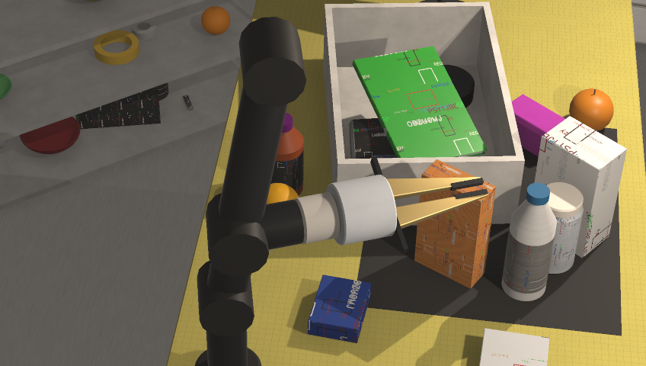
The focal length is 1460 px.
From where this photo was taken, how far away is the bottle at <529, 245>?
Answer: around 1.93 m
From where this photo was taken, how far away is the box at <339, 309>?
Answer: around 1.94 m
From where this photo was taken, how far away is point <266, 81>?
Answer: around 1.51 m
